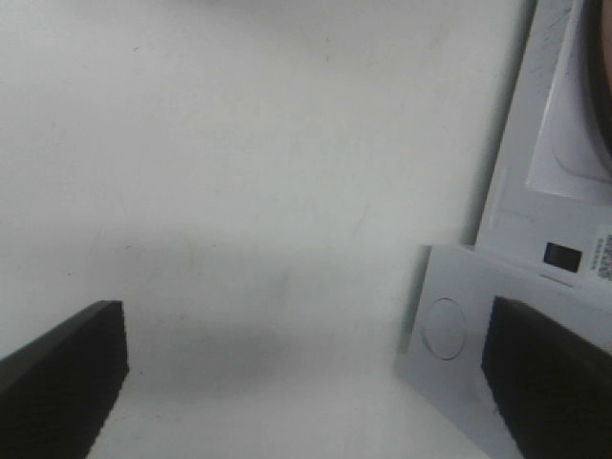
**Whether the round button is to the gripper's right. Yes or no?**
yes

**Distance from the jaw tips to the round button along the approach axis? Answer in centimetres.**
14.6 centimeters along the approach axis.

